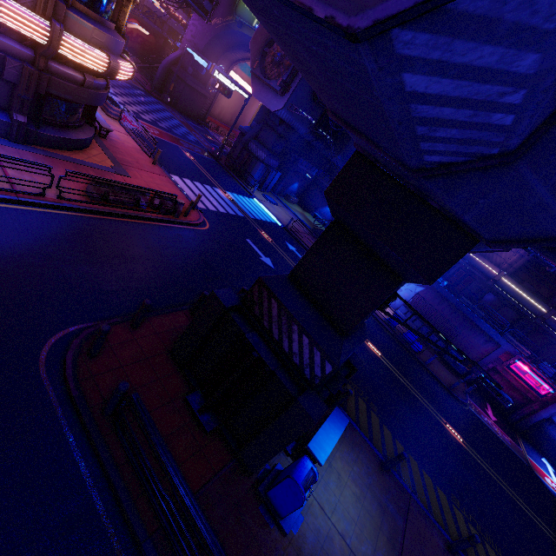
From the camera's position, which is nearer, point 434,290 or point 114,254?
point 114,254

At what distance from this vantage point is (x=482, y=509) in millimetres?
12258

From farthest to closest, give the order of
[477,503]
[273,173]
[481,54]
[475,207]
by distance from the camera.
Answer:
1. [273,173]
2. [477,503]
3. [475,207]
4. [481,54]

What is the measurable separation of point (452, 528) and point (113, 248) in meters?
16.4

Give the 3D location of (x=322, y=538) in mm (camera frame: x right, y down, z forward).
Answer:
(1126, 6548, 6996)

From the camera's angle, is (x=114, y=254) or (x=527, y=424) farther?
(x=527, y=424)

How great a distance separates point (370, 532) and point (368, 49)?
10837 millimetres

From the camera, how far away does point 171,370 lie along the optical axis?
7957 millimetres

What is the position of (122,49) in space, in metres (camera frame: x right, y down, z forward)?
(-7.80, -11.47, 13.98)

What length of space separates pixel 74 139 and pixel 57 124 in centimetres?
77

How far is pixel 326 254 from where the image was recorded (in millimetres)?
6789

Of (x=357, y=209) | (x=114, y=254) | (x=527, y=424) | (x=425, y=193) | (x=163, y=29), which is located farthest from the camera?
(x=163, y=29)

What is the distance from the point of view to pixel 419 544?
8609mm

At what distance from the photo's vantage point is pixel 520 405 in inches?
941

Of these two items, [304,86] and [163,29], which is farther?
[163,29]

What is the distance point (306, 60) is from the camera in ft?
8.73

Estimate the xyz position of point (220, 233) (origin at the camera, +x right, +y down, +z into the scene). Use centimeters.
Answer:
(-359, -278, 1728)

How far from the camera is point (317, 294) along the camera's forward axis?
6.97 meters

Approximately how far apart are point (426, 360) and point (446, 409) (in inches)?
182

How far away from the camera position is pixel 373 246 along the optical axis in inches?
235

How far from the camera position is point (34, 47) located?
34.0 feet

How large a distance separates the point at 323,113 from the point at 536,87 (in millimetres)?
33966

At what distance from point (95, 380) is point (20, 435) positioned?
1530 millimetres
